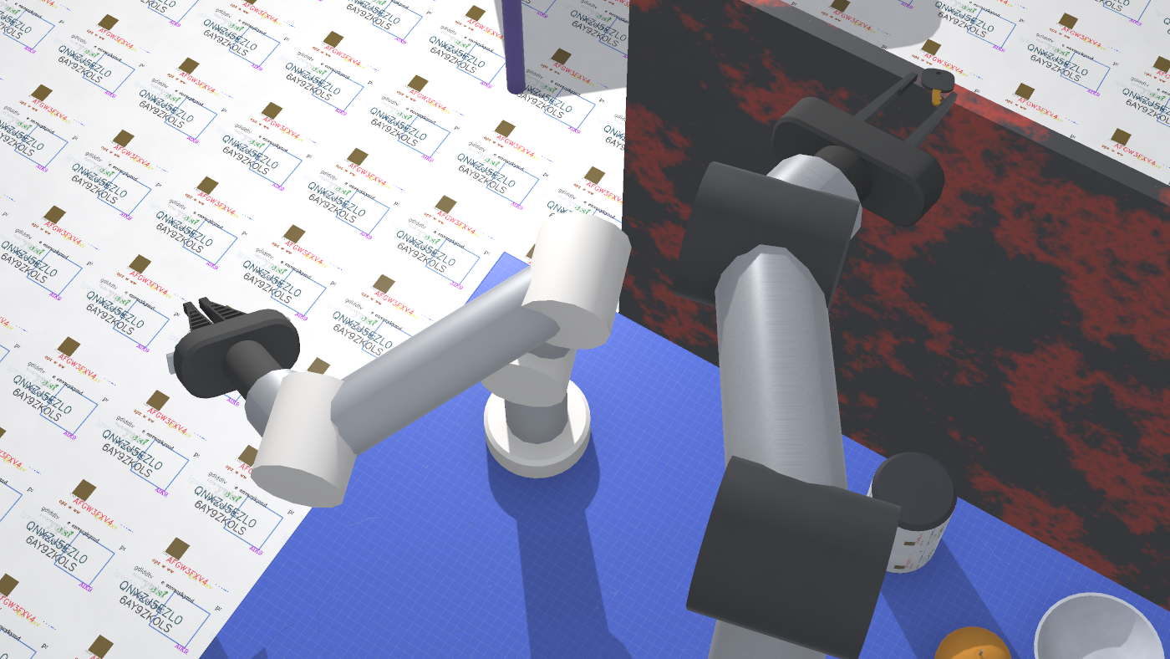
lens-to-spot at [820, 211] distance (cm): 124
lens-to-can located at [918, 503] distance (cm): 153
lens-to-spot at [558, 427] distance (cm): 162
